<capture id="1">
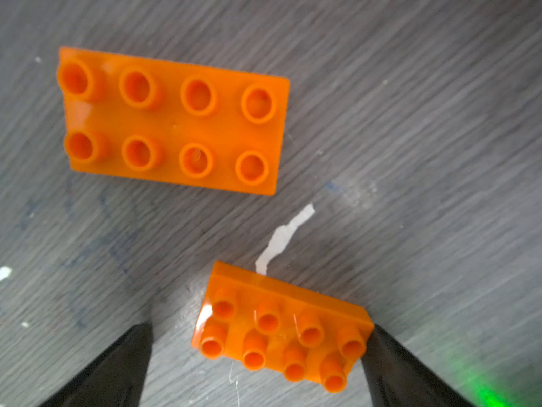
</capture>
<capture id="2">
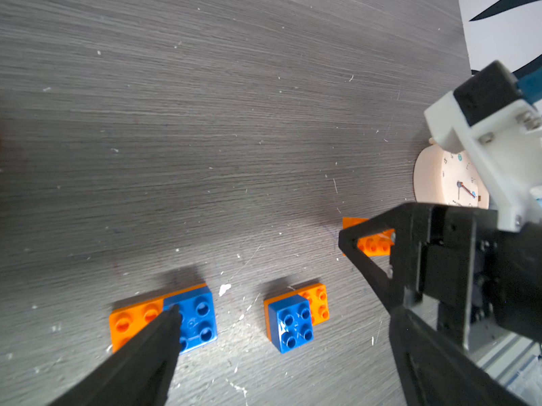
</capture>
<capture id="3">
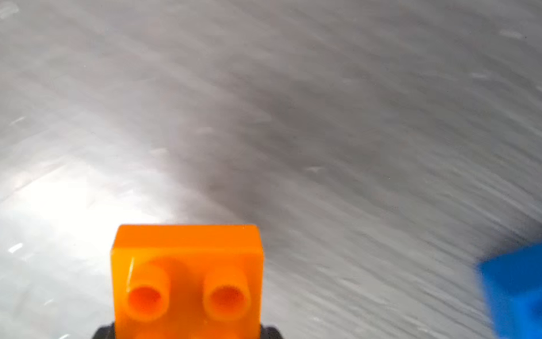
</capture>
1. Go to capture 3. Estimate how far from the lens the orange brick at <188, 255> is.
7.8 cm
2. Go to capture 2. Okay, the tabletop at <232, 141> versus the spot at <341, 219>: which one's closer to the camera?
the tabletop at <232, 141>
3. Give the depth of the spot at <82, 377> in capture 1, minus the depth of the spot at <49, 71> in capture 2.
-9.7 cm
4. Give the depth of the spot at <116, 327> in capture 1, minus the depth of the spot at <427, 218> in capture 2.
-2.8 cm
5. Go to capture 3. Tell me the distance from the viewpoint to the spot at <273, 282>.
15.2 cm
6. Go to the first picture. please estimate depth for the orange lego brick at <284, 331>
8.3 cm
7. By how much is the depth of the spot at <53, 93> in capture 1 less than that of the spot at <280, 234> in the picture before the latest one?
15.4 cm
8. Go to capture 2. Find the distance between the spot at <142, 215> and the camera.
17.6 cm
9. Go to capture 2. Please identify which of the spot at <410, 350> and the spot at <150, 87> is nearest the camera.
the spot at <410, 350>
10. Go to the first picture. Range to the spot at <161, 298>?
8.8 cm
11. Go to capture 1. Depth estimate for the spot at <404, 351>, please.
7.6 cm
